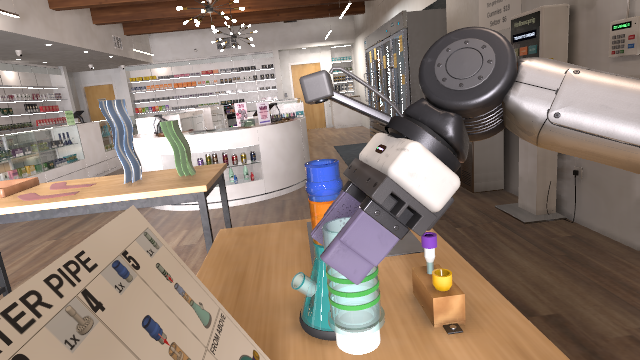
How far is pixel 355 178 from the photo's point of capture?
340 millimetres

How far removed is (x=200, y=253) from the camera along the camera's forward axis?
3246 millimetres

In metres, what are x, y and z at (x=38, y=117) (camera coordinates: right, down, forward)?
(-6.642, -1.475, 9.420)

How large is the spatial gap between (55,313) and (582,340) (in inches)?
82.82

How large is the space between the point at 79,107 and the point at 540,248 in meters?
13.006

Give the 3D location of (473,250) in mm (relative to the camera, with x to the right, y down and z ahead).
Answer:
(1072, 492, 2788)

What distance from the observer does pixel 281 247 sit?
3.288ft

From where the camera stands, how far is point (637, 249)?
254.5 cm

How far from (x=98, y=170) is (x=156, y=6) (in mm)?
3508

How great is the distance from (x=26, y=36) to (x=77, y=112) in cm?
158.8

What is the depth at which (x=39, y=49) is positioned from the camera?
23.940 ft

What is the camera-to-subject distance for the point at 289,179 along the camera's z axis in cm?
491.6

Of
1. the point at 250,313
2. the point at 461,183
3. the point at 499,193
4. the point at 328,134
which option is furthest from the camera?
the point at 328,134

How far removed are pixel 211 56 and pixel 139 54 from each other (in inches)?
77.07

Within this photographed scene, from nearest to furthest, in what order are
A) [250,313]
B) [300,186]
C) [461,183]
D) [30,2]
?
1. [250,313]
2. [461,183]
3. [300,186]
4. [30,2]

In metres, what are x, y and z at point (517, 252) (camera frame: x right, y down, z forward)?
(1.330, 0.488, 2.689)

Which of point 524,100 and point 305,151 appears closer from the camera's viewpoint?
point 524,100

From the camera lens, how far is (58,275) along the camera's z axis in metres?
0.306

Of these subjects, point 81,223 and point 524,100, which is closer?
point 524,100

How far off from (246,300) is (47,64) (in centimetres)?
1115.9

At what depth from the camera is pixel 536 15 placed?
2906 mm

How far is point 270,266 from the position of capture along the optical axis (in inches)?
35.34

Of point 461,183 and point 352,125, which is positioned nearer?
point 461,183
